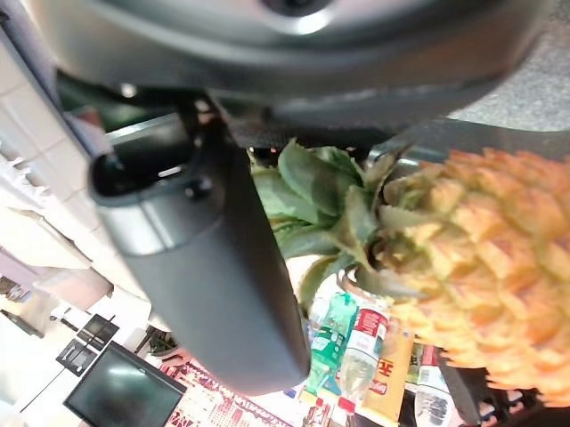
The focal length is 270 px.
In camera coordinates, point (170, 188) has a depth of 4.8 cm.
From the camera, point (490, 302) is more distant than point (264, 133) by 3.2 cm.
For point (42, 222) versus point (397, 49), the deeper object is point (42, 222).
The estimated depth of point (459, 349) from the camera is 11.6 cm.
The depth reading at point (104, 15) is 3.9 cm.
